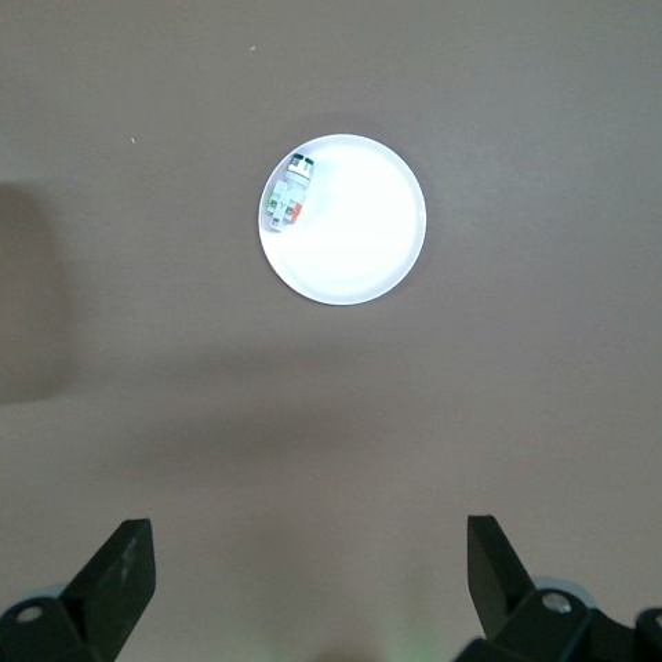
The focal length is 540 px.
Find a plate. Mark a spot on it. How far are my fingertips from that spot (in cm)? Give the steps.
Where the fingertips would meet: at (310, 527), depth ~ 16.4 cm
Plate: at (356, 237), depth ~ 60.2 cm
Ahead = object depth - fingertip depth = 60.2 - 16.4 = 43.8 cm
Right of the fingertips ~ 2.4 cm
Down from the fingertips ~ -16.7 cm
Total distance = sqrt(ahead**2 + right**2 + down**2) = sqrt(43.8**2 + 2.4**2 + (-16.7)**2) = 46.9 cm
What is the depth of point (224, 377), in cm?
63.1
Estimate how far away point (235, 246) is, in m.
0.61
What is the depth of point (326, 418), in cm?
63.4
